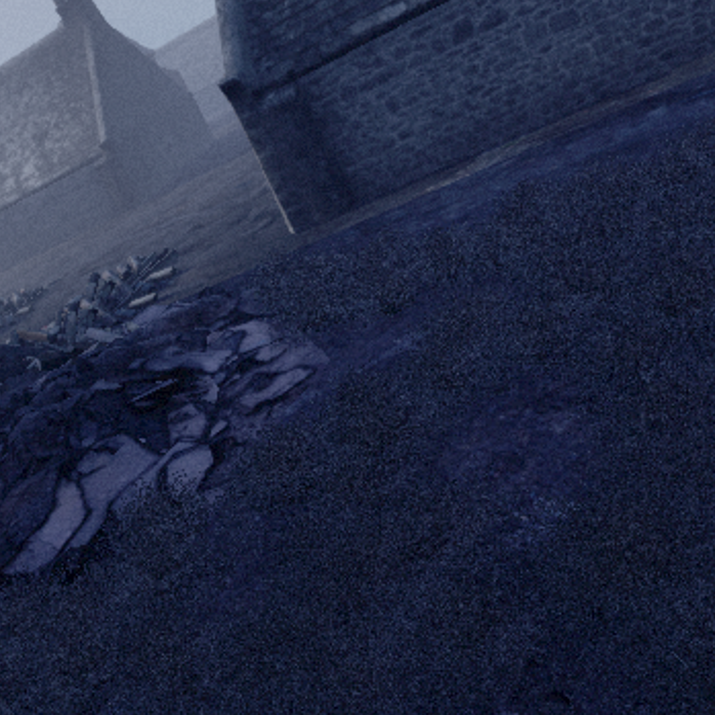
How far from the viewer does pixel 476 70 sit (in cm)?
1226

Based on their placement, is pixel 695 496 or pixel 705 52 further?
pixel 705 52

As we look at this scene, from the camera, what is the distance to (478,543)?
433cm

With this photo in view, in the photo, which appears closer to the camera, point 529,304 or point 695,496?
point 695,496

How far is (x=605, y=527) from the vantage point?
4.01m

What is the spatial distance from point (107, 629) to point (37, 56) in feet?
119

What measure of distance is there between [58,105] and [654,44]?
28663mm

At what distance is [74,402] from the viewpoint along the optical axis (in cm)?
841

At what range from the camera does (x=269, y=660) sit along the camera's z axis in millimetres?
4100

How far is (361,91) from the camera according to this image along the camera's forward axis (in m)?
12.5

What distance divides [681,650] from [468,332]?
11.7ft

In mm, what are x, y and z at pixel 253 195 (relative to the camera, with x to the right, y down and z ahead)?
(-3243, -4909, 19532)

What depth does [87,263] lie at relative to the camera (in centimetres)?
2272

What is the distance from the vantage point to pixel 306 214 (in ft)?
44.2

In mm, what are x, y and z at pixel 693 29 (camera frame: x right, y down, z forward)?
(5566, -5546, 11839)

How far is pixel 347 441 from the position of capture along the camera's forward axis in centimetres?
586

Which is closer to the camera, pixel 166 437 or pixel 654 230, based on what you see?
pixel 654 230

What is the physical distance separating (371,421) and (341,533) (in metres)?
1.40

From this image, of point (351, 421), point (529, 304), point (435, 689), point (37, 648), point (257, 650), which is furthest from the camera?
point (529, 304)

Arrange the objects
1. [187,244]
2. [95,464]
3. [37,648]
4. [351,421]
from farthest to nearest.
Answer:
[187,244], [95,464], [351,421], [37,648]

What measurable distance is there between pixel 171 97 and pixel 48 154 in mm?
9934

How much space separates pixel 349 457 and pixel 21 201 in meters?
31.5

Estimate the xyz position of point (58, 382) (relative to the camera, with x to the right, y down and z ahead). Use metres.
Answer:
(-4.57, 0.37, 9.46)
